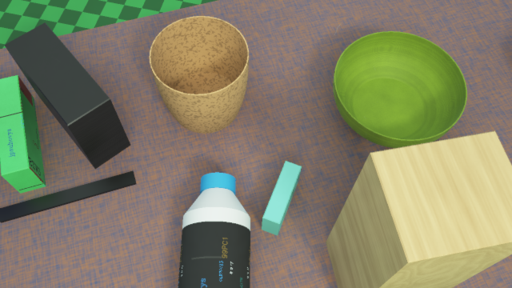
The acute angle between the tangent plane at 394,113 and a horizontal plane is 0 deg.
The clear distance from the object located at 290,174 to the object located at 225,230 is 1.0 cm.
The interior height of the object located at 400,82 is 4.2 cm.
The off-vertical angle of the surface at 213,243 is 89 deg.
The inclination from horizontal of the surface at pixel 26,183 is 90 deg.
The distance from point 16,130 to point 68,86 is 7.1 cm.
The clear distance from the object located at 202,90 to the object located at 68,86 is 4.1 cm.
